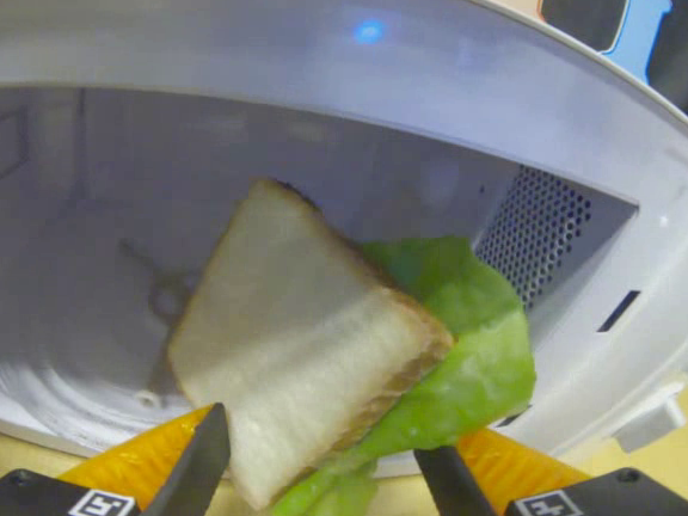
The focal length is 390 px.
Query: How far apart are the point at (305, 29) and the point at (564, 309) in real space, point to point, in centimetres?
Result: 12.4cm.
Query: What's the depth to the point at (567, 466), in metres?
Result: 0.082m.
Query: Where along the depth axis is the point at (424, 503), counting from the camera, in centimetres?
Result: 18.9cm.
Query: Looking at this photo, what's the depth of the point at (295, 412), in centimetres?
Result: 10.6cm.
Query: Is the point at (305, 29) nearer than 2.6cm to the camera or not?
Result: No.
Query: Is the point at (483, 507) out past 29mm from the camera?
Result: Yes.
